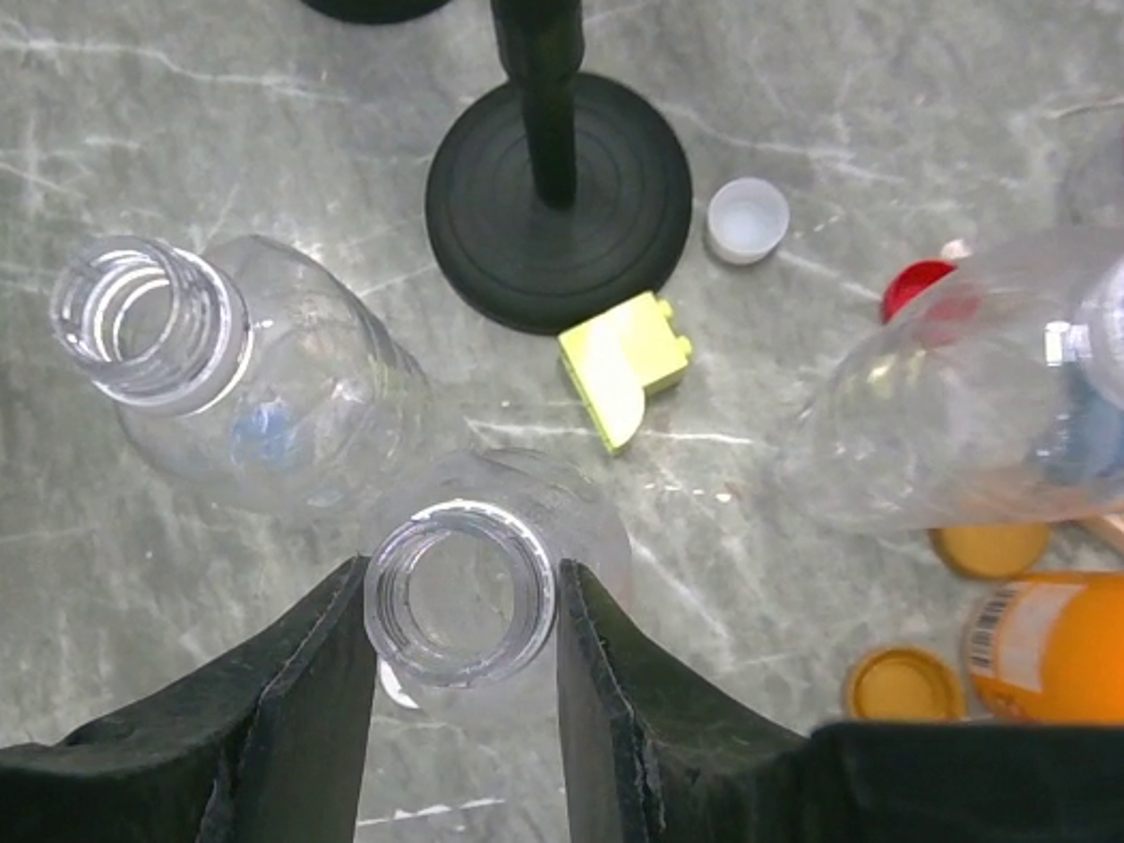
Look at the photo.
Question: If the photo were mistakenly rotated 180 degrees and then flipped top-to-bottom, which side of centre would the bottle at pixel (1005,403) be on, right or left?
Answer: left

Question: Using screen coordinates where y increases downward, is the dy needed to move a cursor from the bottle at pixel (1005,403) to the white cap at pixel (748,210) positive or negative?
Answer: negative

Question: Would the bottle at pixel (1005,403) need a longer hook than the white cap at pixel (748,210) to pull it in to the camera?
Answer: no

